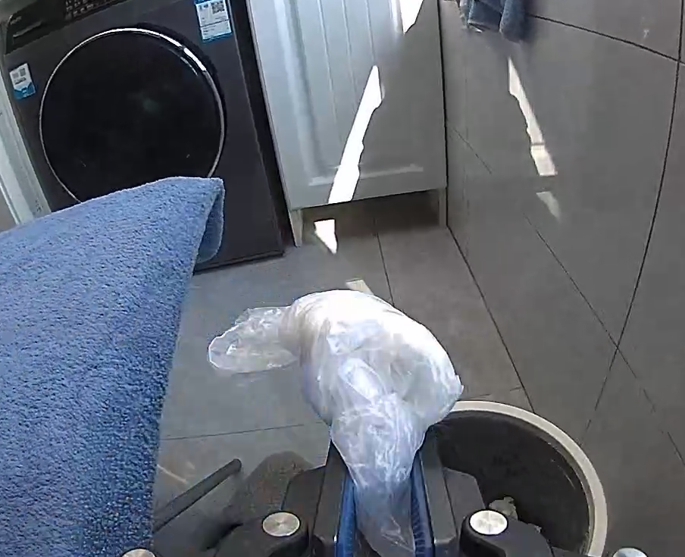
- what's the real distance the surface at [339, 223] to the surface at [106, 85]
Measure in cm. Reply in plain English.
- Estimated: 74.6 centimetres.
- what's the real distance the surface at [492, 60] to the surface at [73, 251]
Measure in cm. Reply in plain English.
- Estimated: 65.1 centimetres.
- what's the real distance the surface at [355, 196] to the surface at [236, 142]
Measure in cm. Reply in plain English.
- Estimated: 33.4 centimetres.
